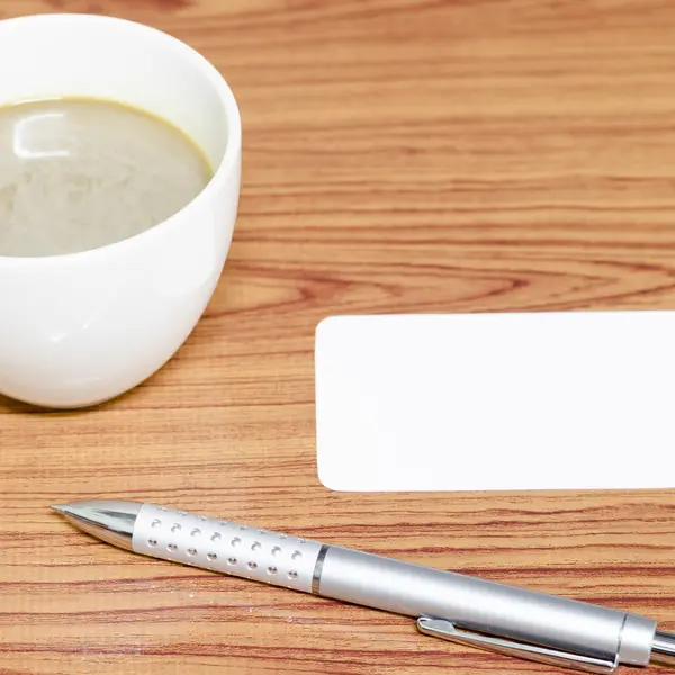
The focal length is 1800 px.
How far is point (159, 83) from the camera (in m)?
0.426
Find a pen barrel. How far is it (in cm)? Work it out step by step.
Pixel: (486, 606)
Opposite edges: (321, 569), (648, 644)
Apparent size = sqrt((648 - 321)^2 + (644 - 569)^2) = 335 px
Actual size: about 7.0 cm
Depth = focal length * actual size / apparent size = 1800 * 7.0 / 335 = 37.6 cm
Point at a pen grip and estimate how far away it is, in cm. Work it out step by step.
Pixel: (226, 547)
Opposite edges: (134, 527), (314, 567)
Apparent size = sqrt((314 - 134)^2 + (567 - 527)^2) = 184 px
Actual size: about 3.9 cm
Depth = focal length * actual size / apparent size = 1800 * 3.9 / 184 = 38.2 cm
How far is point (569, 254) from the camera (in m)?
0.460
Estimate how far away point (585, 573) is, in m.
0.387
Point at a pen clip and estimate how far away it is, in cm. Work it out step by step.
Pixel: (512, 646)
Opposite edges: (417, 626), (615, 668)
Apparent size = sqrt((615 - 417)^2 + (668 - 626)^2) = 202 px
Actual size: about 4.2 cm
Depth = focal length * actual size / apparent size = 1800 * 4.2 / 202 = 37.4 cm
